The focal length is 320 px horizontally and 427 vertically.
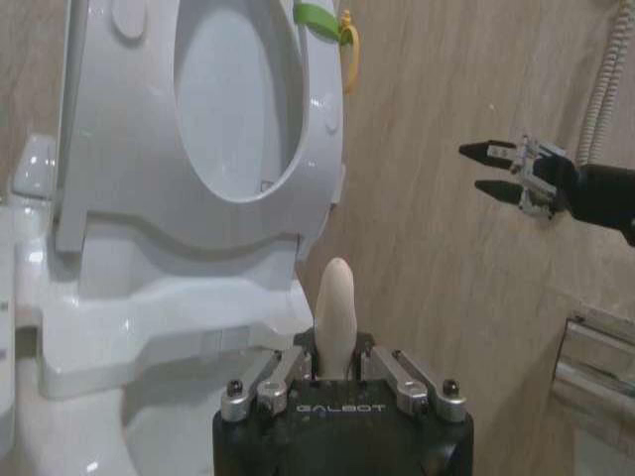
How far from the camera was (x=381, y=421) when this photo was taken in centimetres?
11.0

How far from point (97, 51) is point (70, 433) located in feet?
0.913

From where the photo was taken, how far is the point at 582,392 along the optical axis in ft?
1.574

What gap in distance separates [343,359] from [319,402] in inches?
1.90

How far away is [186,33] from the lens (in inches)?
17.32

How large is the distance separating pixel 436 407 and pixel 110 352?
378 mm

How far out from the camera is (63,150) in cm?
31.2

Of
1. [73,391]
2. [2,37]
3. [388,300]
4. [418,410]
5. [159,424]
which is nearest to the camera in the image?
[418,410]

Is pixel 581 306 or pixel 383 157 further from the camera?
pixel 383 157

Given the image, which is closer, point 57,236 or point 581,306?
point 57,236

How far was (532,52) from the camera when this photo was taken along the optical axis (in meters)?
0.611

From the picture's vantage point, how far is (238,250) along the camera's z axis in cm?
51.0

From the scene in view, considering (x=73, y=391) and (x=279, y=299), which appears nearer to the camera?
(x=73, y=391)

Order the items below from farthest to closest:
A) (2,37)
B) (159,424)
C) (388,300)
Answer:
(388,300)
(2,37)
(159,424)

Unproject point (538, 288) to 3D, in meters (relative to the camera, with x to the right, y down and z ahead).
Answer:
(0.404, 0.063, 0.591)

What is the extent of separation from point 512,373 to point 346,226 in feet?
1.540

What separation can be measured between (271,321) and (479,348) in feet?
1.430

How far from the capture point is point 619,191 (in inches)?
12.48

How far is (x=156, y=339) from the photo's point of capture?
0.410 metres

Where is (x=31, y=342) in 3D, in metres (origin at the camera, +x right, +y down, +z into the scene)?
(-0.323, 0.084, 0.355)

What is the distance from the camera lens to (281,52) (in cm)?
51.6

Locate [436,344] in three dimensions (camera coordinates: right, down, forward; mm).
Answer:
(260, 173, 723)

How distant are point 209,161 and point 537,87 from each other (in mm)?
609
